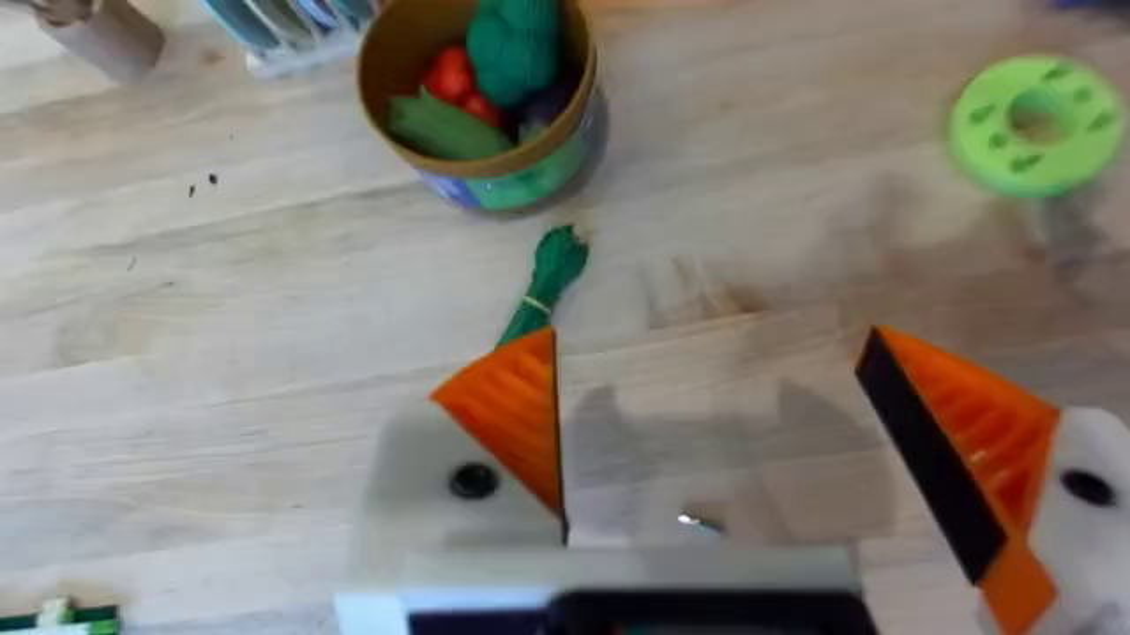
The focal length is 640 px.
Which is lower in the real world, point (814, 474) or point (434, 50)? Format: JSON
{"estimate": "point (814, 474)"}
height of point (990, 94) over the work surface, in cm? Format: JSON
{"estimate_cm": 1.8}
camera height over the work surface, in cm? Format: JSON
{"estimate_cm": 40.1}
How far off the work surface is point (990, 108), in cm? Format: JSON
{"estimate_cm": 1.7}
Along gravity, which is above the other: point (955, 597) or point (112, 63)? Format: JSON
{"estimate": "point (112, 63)"}
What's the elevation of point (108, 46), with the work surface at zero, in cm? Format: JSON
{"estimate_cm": 3.4}
